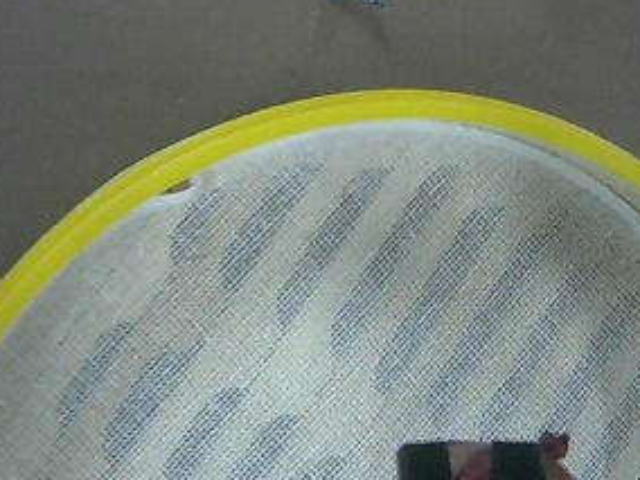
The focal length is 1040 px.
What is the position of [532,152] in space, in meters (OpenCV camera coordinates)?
(0.055, -0.023, 0.268)

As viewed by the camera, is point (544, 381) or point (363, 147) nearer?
point (363, 147)

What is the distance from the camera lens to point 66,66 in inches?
13.40

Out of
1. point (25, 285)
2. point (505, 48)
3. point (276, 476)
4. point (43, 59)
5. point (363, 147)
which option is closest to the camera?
point (25, 285)

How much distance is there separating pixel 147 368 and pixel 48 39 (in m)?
0.123

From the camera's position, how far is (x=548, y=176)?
27.4cm

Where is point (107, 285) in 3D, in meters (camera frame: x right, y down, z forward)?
(-0.053, 0.011, 0.266)

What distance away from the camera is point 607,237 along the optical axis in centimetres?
28.2

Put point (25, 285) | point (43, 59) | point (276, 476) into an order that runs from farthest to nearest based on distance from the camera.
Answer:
1. point (43, 59)
2. point (276, 476)
3. point (25, 285)

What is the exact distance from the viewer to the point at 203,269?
0.276 m

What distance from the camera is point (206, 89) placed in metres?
0.348

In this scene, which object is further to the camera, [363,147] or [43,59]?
[43,59]

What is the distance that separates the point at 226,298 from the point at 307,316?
0.074ft

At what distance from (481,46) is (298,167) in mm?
120

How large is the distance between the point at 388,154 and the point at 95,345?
8.8cm

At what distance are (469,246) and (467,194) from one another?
0.051ft

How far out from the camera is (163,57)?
345 millimetres

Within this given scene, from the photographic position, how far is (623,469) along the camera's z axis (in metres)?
0.296

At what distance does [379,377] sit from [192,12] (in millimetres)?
139

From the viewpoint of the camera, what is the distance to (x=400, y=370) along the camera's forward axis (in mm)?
289

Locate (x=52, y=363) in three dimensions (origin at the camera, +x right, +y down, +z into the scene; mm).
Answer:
(-65, 30, 265)

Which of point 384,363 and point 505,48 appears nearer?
point 384,363

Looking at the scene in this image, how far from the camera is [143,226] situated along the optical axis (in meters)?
0.264
